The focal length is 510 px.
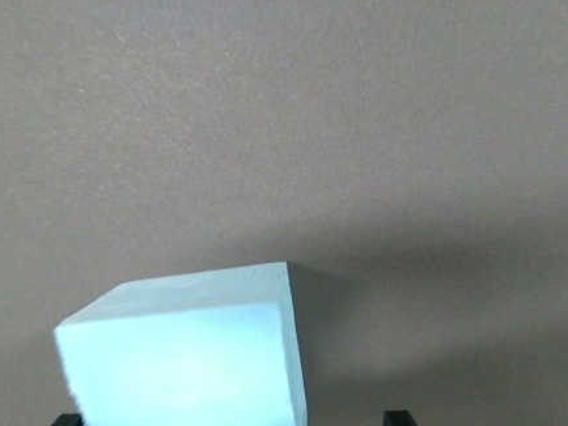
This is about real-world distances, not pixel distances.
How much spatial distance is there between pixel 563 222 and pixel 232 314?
126mm

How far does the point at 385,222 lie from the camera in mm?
181

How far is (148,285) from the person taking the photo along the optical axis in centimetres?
17.2

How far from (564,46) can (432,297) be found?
0.10m

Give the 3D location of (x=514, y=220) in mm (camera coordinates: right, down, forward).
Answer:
(81, 3, 181)

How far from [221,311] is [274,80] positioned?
0.09 meters

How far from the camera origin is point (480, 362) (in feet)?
0.60

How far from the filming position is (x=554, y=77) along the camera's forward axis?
0.18 metres

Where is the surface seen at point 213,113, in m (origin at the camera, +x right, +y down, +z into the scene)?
(-0.025, -0.035, 0.180)

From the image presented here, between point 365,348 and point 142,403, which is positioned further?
point 365,348

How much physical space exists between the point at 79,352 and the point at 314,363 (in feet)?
0.29

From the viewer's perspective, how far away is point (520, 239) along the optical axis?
0.18 metres

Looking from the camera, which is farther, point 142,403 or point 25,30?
point 25,30

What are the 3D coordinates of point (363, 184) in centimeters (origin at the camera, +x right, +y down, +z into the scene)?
(2.8, -1.0, 18.1)

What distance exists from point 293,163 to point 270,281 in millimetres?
48

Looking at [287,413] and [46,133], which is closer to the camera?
[287,413]

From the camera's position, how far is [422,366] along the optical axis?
0.605ft

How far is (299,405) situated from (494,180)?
4.03 inches

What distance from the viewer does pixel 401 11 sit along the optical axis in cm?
17.7

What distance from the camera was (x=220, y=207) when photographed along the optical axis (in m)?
0.18

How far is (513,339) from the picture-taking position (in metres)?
0.18
